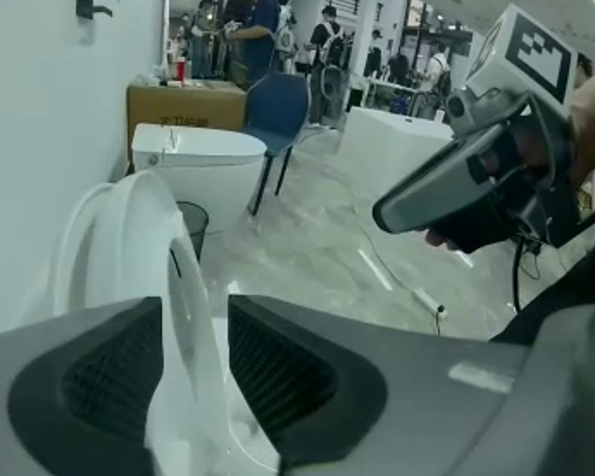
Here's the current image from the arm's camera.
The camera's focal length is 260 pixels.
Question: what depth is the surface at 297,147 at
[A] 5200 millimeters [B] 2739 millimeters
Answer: B

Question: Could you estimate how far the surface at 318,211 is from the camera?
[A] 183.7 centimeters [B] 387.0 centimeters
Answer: A

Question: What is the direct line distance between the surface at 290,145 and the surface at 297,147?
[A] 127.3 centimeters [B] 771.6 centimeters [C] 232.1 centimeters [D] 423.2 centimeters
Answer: A

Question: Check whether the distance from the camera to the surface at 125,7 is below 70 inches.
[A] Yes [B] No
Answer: A

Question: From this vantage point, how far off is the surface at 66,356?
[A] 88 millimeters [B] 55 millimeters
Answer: B

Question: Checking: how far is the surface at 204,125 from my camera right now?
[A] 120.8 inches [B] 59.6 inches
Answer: B

